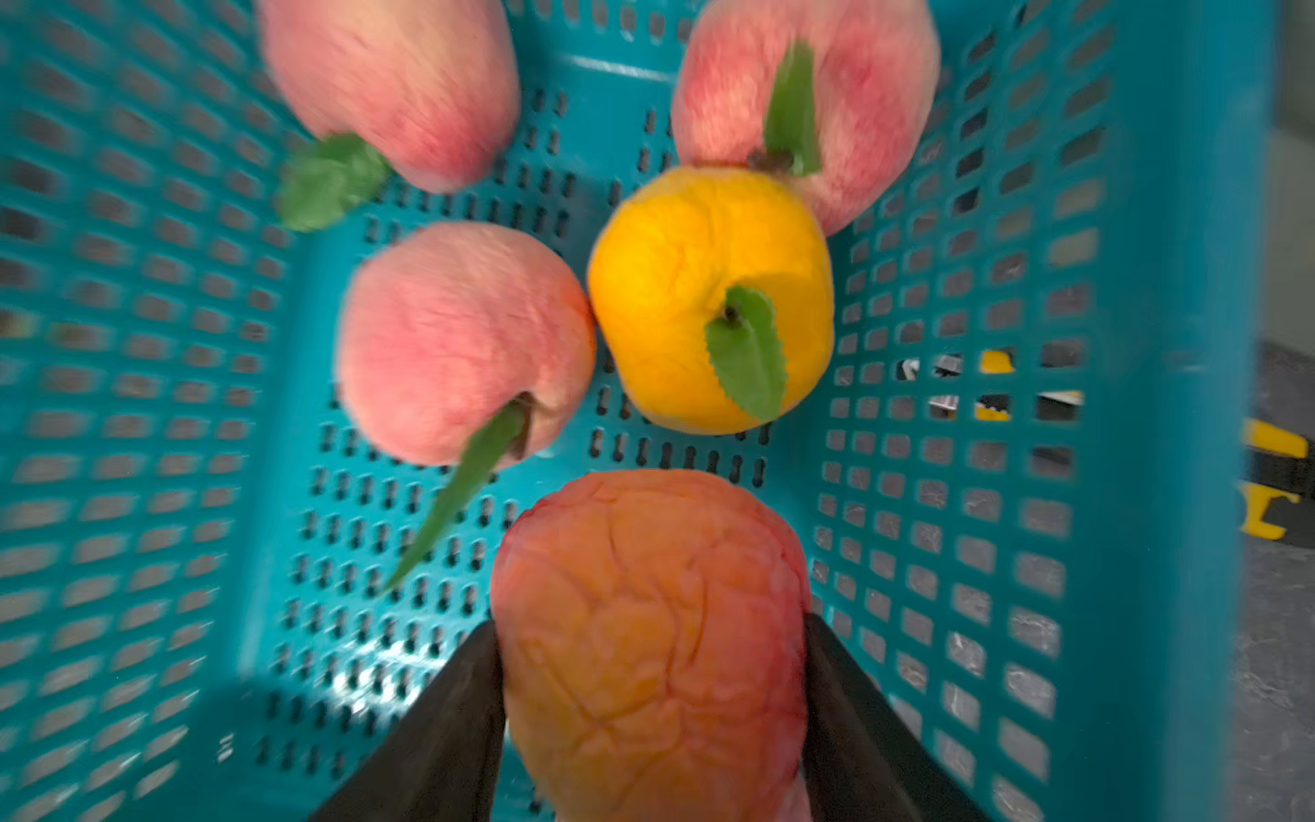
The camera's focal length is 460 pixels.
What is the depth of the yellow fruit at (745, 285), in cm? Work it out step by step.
Real span ≈ 6.7 cm
Edges: (606, 341), (828, 253)
Span in the image = √((828 − 606)² + (341 − 253)²) = 239 px
Depth = focal length × real span ÷ span in the image = 460 × 6.7 ÷ 239 = 12.9 cm
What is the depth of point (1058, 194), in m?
0.104
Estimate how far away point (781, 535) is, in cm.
9.1
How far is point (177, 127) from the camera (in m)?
0.130
